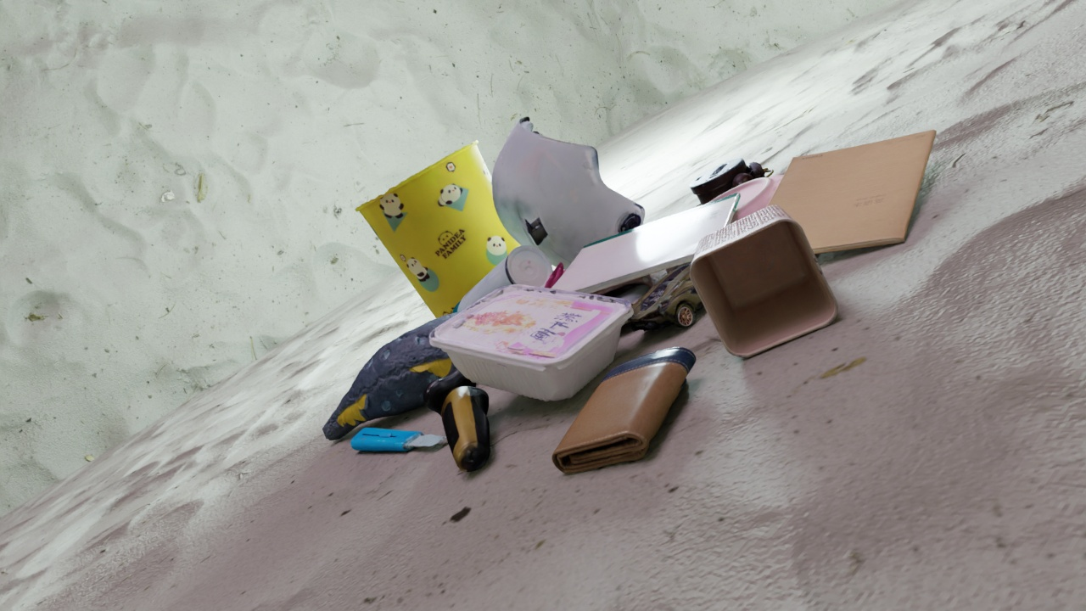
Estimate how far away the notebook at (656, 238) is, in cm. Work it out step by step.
Edge pixels: (555, 283), (733, 219)
Actual size across the line of sight ≈ 21.3 cm
Size in the image = √((733 − 555)² + (283 − 219)²) = 189 px
Focal length ≈ 780 px
Depth = focal length × actual size / size in the image = 780 × 21.3 / 189 = 87.9 cm
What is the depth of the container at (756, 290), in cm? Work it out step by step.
Edge pixels: (732, 222), (789, 341)
Actual size across the line of sight ≈ 10.9 cm
Size in the image = √((789 − 732)² + (341 − 222)²) = 132 px
Depth = focal length × actual size / size in the image = 780 × 10.9 / 132 = 64.4 cm
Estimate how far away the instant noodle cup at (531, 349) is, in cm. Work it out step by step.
Edge pixels: (434, 330), (614, 356)
Actual size across the line of sight ≈ 17.9 cm
Size in the image = √((614 − 434)² + (356 − 330)²) = 182 px
Depth = focal length × actual size / size in the image = 780 × 17.9 / 182 = 76.7 cm
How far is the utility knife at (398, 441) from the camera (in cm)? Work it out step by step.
Edge pixels: (350, 439), (445, 439)
Actual size across the line of sight ≈ 10.6 cm
Size in the image = 445 − 350 = 95 px
Depth = focal length × actual size / size in the image = 780 × 10.6 / 95 = 87.0 cm
